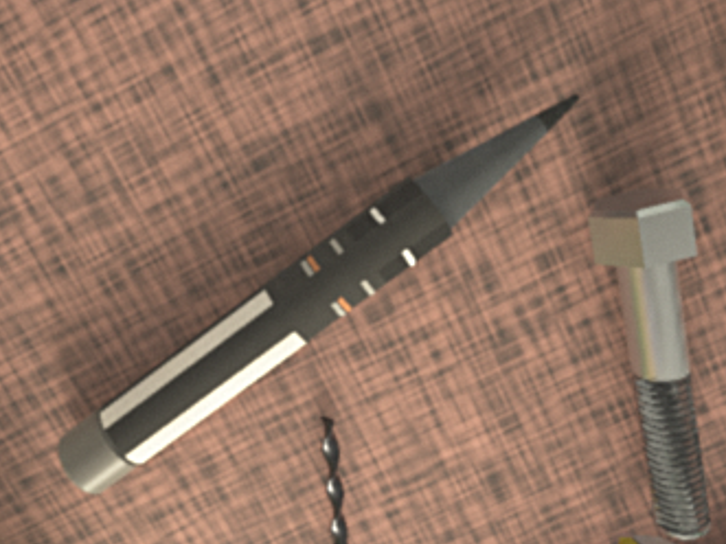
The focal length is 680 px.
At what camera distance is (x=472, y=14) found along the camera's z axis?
12.6cm

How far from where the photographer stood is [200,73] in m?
0.119

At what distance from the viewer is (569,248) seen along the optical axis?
0.141 metres

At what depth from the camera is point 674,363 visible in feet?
0.446

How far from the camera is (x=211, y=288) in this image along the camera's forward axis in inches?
5.09

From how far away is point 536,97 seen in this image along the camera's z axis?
132mm

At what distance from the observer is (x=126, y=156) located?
4.73 inches

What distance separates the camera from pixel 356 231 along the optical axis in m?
0.121
